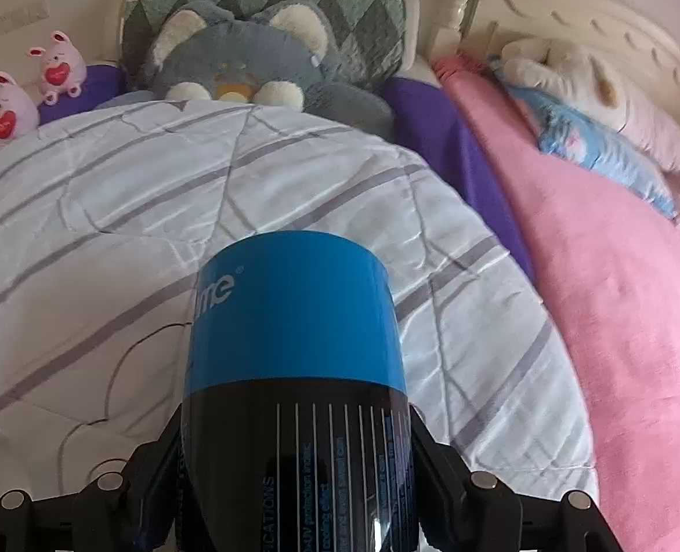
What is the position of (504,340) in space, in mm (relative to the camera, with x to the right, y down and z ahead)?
(82, 29, 162)

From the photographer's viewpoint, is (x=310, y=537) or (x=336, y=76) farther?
(x=336, y=76)

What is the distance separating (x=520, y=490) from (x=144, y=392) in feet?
0.53

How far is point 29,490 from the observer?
80mm

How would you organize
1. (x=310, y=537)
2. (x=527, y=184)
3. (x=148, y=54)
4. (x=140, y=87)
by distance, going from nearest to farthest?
(x=310, y=537)
(x=527, y=184)
(x=148, y=54)
(x=140, y=87)

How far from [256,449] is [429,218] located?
16.8 centimetres

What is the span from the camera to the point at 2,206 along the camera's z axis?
0.16m

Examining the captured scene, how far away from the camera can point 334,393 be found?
0.07 metres

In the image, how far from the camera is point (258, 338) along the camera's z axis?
3.03 inches

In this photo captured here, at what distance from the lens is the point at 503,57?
2.447 ft

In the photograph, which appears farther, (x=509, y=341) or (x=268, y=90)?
(x=268, y=90)

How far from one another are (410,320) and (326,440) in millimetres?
99

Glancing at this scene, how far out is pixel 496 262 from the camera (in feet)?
0.64

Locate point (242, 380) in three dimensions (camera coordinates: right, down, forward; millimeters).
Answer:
(-21, 22, 72)

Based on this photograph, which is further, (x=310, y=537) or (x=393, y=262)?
(x=393, y=262)

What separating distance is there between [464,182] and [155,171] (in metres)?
0.41

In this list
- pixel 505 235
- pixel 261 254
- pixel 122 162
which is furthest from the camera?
pixel 505 235

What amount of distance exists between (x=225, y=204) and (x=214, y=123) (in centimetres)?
9.1

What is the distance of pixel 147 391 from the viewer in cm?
11.8

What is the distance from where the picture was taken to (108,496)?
0.177 ft

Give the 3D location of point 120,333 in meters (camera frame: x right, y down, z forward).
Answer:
(-0.092, 0.022, 0.130)

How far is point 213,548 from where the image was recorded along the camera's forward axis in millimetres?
53

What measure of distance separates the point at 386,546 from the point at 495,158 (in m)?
0.65
